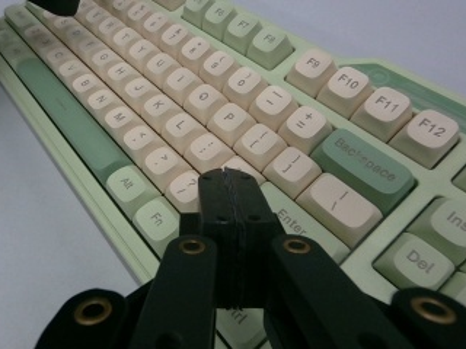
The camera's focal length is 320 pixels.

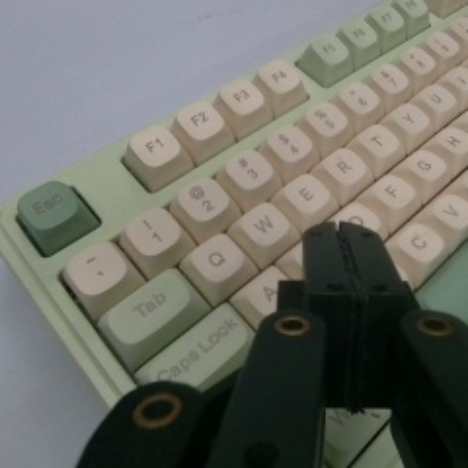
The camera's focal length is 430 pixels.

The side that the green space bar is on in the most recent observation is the right.
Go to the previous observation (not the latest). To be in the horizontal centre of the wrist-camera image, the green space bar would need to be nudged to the right.
